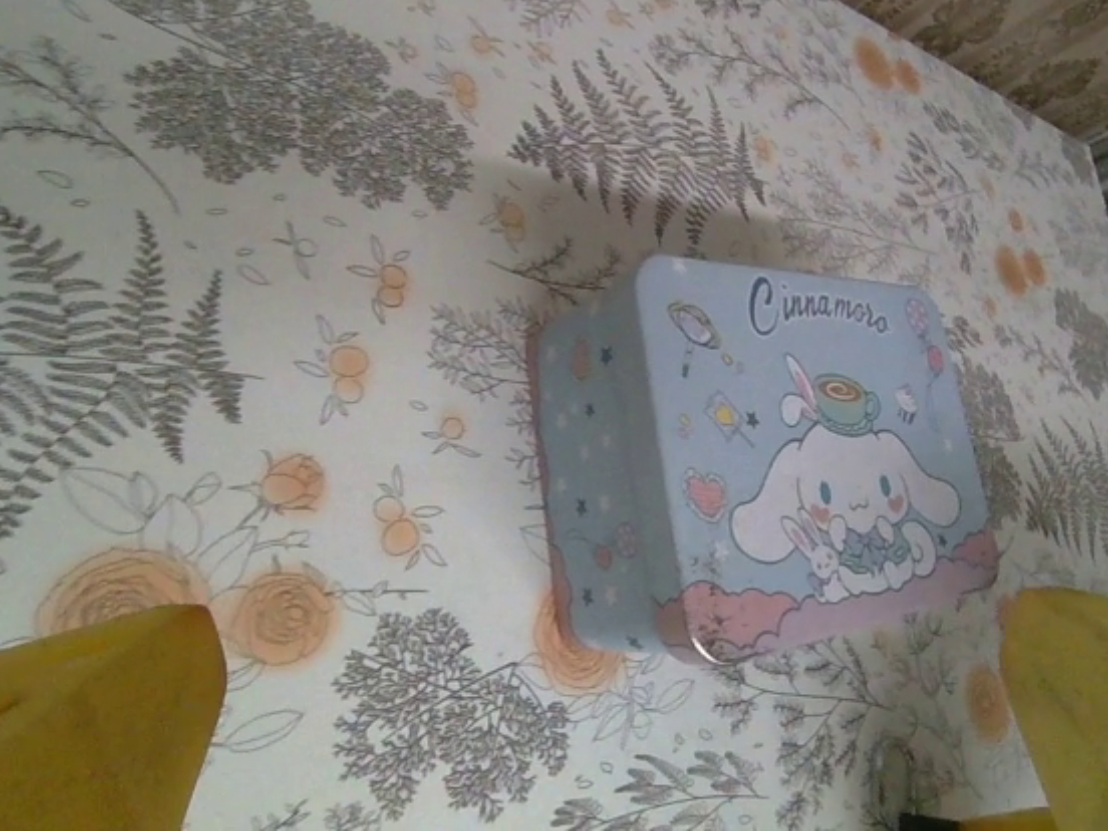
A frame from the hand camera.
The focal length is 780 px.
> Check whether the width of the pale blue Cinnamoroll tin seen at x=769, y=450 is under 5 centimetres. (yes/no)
No.
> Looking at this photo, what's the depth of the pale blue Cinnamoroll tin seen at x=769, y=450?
Approx. 261 millimetres.
